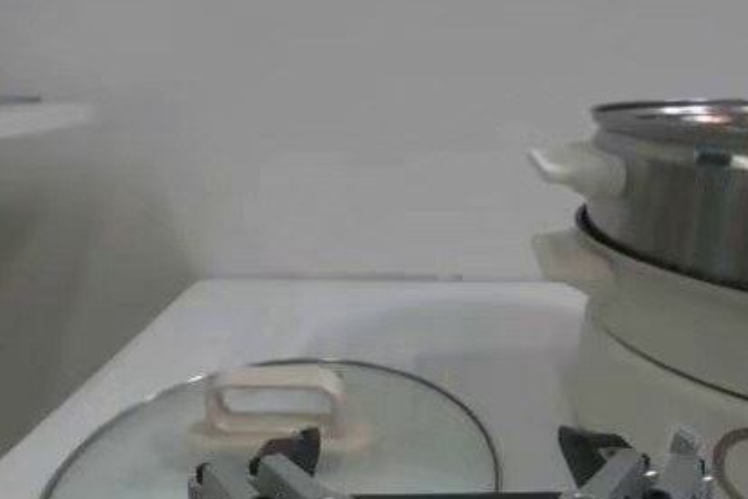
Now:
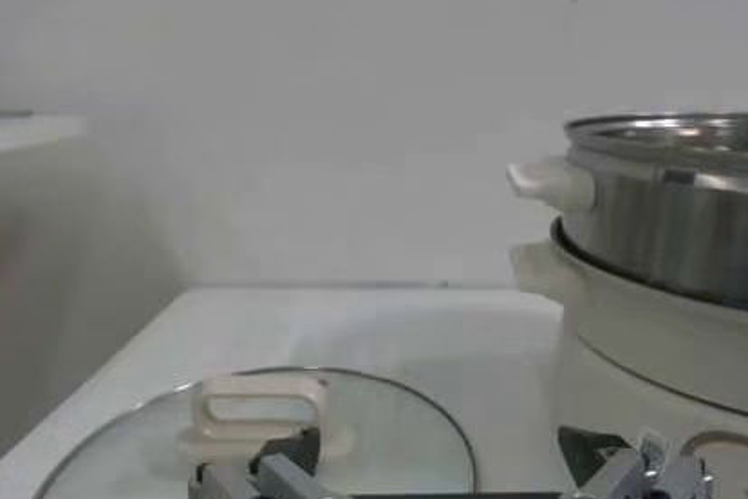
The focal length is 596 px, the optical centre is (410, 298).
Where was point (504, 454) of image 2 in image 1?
[526, 450]
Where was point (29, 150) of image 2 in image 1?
[39, 139]
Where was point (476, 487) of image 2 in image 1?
[497, 483]
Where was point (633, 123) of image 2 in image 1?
[661, 110]
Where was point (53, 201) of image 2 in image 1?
[63, 191]
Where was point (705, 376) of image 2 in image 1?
[743, 369]
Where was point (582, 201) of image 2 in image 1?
[611, 186]
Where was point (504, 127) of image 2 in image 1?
[522, 116]
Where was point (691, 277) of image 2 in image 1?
[725, 264]
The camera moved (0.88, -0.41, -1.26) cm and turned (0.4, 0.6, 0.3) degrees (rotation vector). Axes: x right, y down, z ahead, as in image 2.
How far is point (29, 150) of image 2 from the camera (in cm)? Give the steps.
In image 1: (39, 139)
Lens distortion: small
Without the rotation = (39, 139) rotated by (-0.4, -0.6, -0.3) degrees = (30, 144)
Shift in y = 144 - 150 = -6 px, too small to triangulate
Depth by eye ≈ 69.7 cm
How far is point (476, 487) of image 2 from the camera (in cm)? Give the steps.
In image 1: (497, 483)
Lens distortion: small
Without the rotation = (497, 483) rotated by (-0.4, -0.6, -0.3) degrees = (492, 487)
Shift in x = 492 - 476 = 16 px
Pixels from centre = 492 - 410 = 82 px
Depth = (focal length · move right - pixels from centre · move ahead) / shift = (596 · 0.88 - 82 · (-1.26)) / 16 = (524.48 - (-103.32)) / 16 = 627.8 / 16 = 39.2 cm
